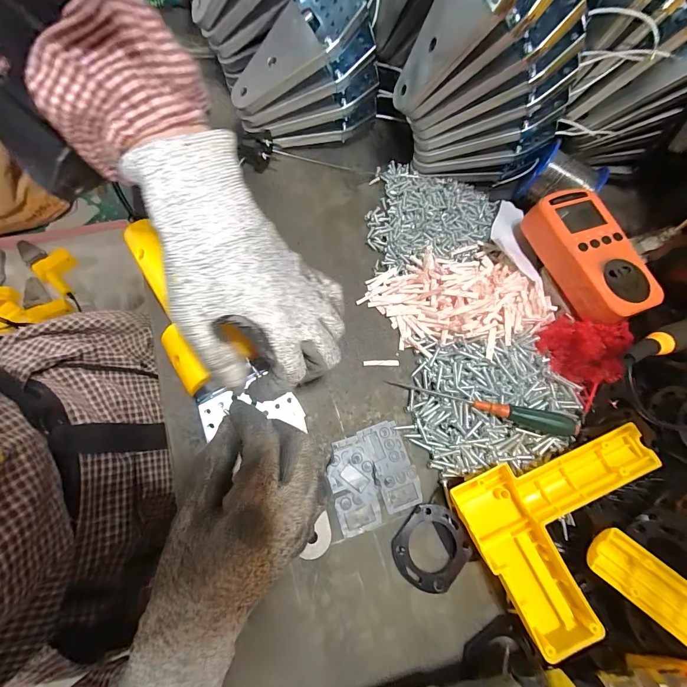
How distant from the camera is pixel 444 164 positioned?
0.351 metres

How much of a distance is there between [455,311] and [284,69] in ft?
0.871

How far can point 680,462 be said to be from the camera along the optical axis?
271mm

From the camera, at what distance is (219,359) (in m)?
0.202

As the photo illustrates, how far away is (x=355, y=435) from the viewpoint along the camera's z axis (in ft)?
0.913

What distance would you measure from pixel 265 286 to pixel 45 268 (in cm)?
122.9

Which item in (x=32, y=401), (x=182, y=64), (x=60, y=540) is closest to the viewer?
(x=182, y=64)

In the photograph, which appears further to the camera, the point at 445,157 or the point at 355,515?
the point at 445,157

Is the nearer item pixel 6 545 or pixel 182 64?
pixel 182 64

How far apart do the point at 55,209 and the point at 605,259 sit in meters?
1.426

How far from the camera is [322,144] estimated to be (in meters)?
0.363

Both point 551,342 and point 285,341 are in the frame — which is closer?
point 285,341

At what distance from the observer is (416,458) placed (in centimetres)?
28.2

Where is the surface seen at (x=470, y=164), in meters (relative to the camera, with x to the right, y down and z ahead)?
(0.133, -0.188, 0.350)

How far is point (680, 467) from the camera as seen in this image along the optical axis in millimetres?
269

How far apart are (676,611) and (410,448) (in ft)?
0.643

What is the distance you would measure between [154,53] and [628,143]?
45.3 centimetres

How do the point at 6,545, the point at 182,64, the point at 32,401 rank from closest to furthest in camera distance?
the point at 182,64
the point at 6,545
the point at 32,401

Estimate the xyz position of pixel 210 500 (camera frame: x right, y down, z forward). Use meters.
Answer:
(-0.078, 0.091, 0.194)

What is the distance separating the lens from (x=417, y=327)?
31.0cm

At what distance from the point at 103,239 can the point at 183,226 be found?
3.803 feet

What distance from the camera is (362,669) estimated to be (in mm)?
230

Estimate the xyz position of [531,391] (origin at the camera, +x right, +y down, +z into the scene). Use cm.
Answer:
(16.0, 4.1, 28.3)
